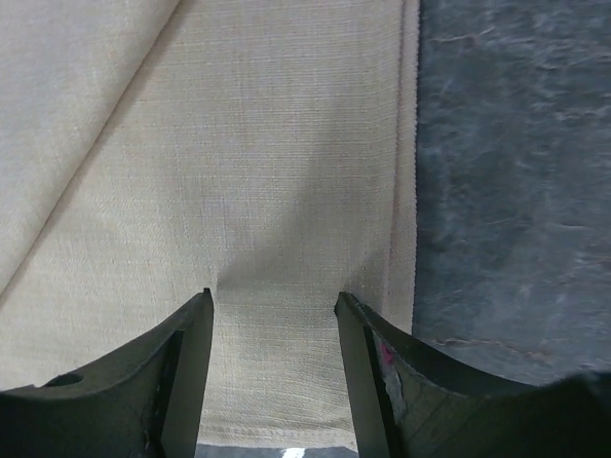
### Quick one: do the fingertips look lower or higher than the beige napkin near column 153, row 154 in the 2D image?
lower

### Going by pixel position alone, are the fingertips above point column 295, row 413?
yes

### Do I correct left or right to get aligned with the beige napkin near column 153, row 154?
left

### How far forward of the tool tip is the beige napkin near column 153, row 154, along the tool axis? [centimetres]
4.1

